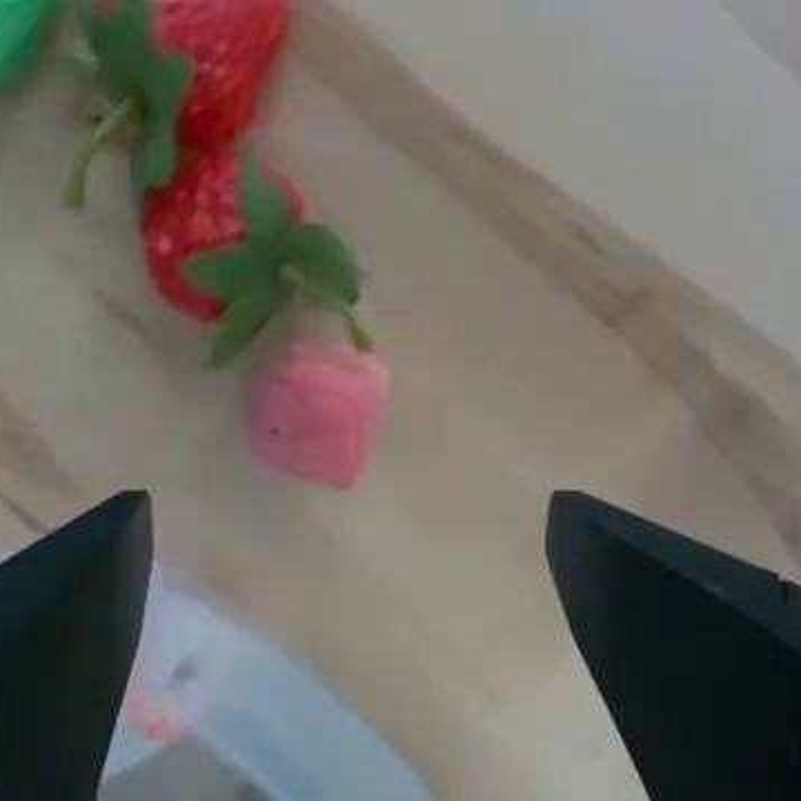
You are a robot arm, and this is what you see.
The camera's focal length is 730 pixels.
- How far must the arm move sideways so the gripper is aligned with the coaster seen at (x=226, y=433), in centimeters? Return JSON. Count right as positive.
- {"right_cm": null}
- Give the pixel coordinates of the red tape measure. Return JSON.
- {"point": null}
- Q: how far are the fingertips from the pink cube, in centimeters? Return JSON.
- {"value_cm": 3.4}
